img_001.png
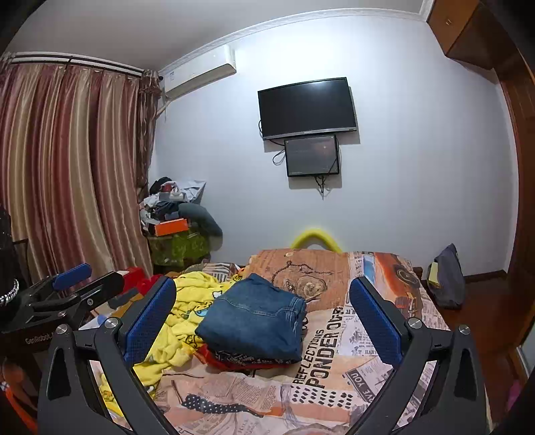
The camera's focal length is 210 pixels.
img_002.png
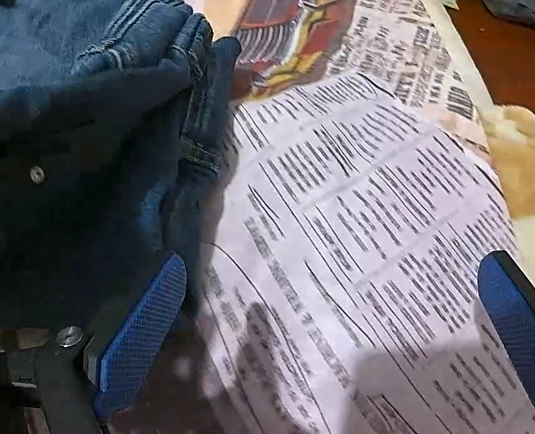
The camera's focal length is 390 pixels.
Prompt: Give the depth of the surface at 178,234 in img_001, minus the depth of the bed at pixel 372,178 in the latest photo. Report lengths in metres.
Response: 1.41

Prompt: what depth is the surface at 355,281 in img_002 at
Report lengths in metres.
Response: 0.17

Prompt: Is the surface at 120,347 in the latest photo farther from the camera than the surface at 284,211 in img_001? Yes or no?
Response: No.

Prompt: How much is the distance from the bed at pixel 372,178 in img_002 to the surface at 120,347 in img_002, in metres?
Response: 0.15

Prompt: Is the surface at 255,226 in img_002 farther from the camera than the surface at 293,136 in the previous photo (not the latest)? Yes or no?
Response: No.

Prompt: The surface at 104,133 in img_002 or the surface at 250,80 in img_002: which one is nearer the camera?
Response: surface at 104,133 in img_002

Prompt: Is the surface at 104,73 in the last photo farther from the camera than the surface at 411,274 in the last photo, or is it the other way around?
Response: surface at 411,274 in the last photo

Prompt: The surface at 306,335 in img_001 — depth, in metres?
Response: 0.51

